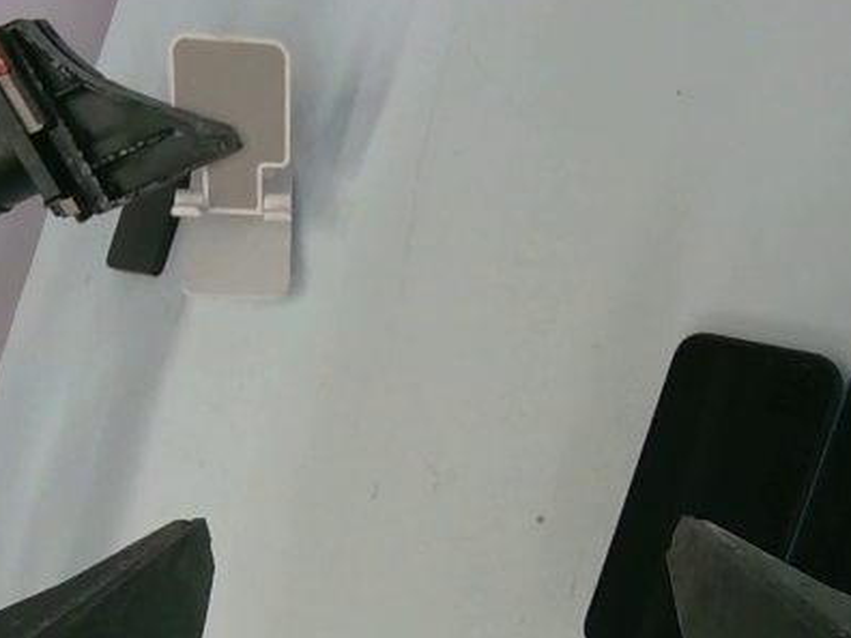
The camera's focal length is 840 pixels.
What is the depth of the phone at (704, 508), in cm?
35.0
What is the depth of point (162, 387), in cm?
60.1
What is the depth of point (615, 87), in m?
0.43
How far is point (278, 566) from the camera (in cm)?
49.8
